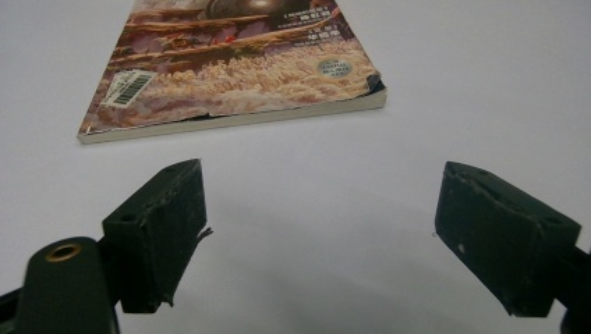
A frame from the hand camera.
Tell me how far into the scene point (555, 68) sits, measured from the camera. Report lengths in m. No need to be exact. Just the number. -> 0.23
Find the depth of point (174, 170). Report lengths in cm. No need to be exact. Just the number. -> 9
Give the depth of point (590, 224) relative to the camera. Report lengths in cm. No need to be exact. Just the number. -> 14
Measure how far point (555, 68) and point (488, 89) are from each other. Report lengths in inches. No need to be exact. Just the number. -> 3
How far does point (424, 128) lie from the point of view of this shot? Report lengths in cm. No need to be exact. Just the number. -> 18
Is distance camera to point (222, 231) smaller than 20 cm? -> yes
